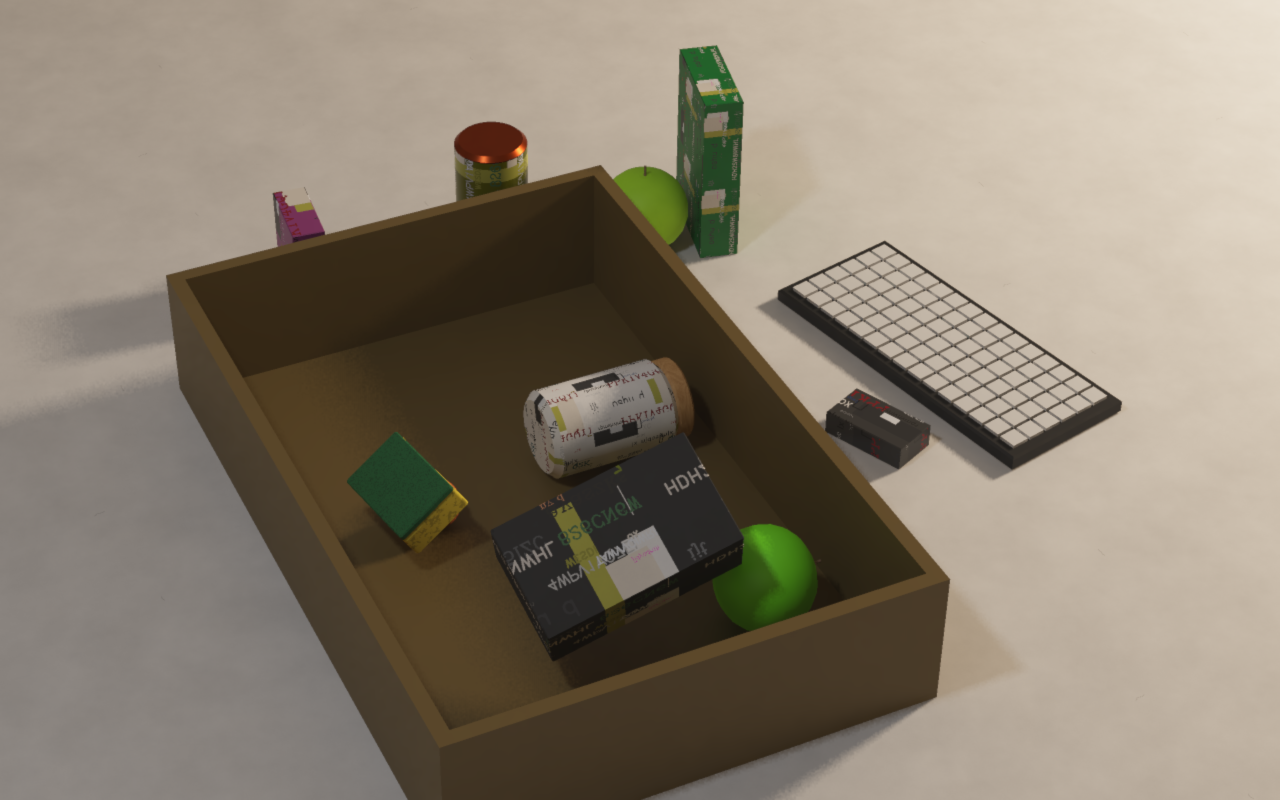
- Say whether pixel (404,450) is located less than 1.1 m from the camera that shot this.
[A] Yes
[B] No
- B
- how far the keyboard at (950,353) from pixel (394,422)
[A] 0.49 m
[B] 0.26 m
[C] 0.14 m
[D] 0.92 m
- A
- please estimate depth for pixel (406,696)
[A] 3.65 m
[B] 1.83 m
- B
